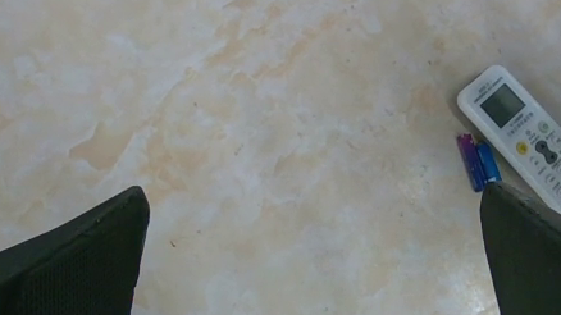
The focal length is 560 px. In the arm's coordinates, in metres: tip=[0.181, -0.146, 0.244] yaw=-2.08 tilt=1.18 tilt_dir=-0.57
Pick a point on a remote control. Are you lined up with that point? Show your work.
Remote control: at (529, 140)
Spot straight below the gripper: (267, 259)
Gap right in the picture ≈ 0.185 m
Gap up in the picture ≈ 0.084 m
Picture right, in the arm's axes = (cos(yaw), sin(yaw)) = (cos(-2.08), sin(-2.08)) = (-0.487, -0.873)
Picture up, in the arm's axes = (-sin(yaw), cos(yaw)) = (0.873, -0.487)
Move = gap right * picture right + gap up * picture up = 0.185 * (-0.487, -0.873) + 0.084 * (0.873, -0.487) = (-0.017, -0.202) m
Target = tip + move = (0.181, -0.146) + (-0.017, -0.202) = (0.164, -0.348) m
Distance to move = sqrt((-0.017)^2 + (-0.202)^2) = 0.203 m
Lined up (within 0.02 m)? 0.203 >= 0.02, so no
